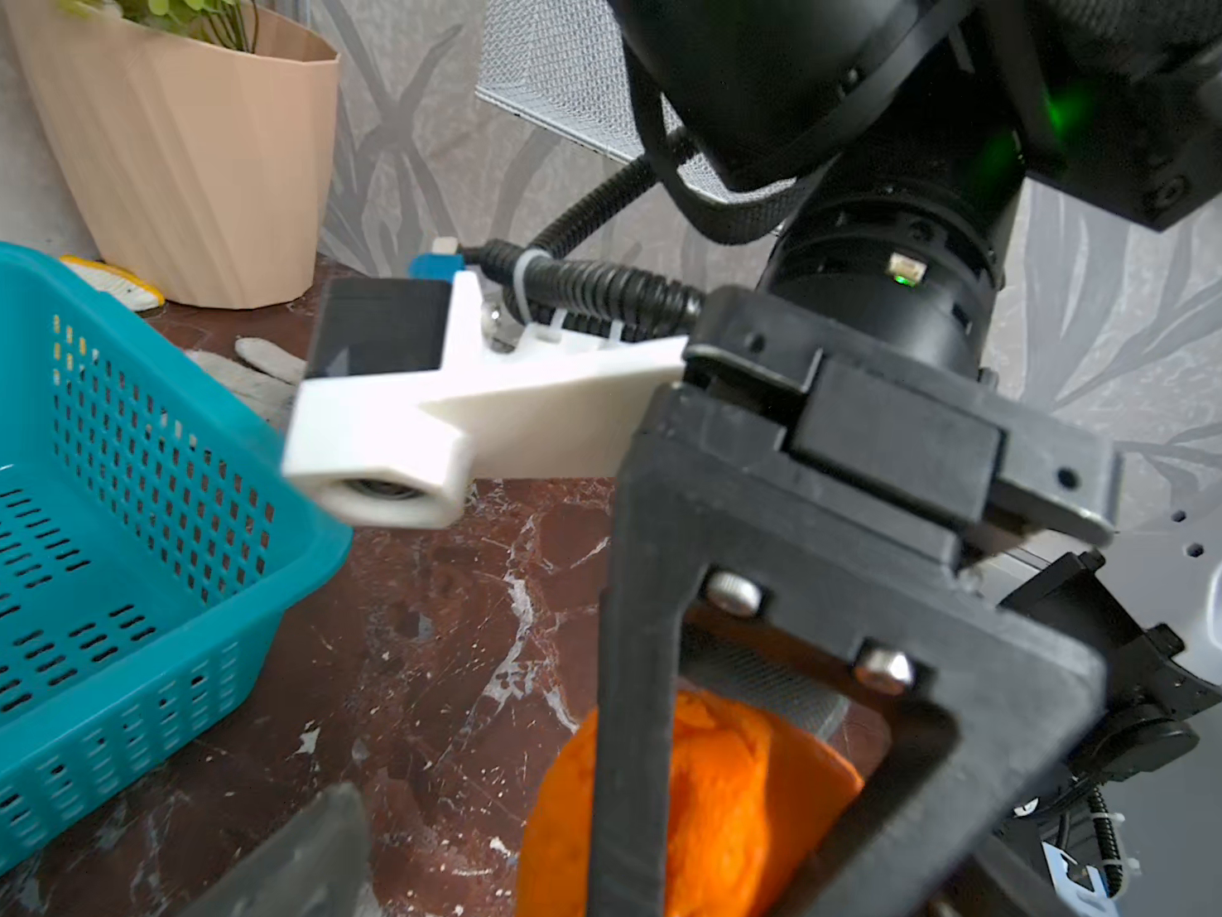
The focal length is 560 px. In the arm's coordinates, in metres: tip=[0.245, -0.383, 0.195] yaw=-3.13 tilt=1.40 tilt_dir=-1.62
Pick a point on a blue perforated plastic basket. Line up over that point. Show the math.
Blue perforated plastic basket: pixel (80, 547)
Going straight down, the gripper lands at: (626, 810)
Error right in the image ~ -0.237 m
Error up in the image ~ 0.165 m
Image right, in the arm's axes = (cos(yaw), sin(yaw)) = (cos(-3.13), sin(-3.13)) = (-1.000, -0.012)
Image up, in the arm's axes = (-sin(yaw), cos(yaw)) = (0.012, -1.000)
Move = error right * image right + error up * image up = -0.237 * (-1.000, -0.012) + 0.165 * (0.012, -1.000) = (0.239, -0.162) m
Target = tip + move = (0.245, -0.383) + (0.239, -0.162) = (0.484, -0.545) m
Length of the move = sqrt(0.239**2 + (-0.162)**2) = 0.289 m
Lined up before moving (within 0.02 m)? 0.289 >= 0.02, so no
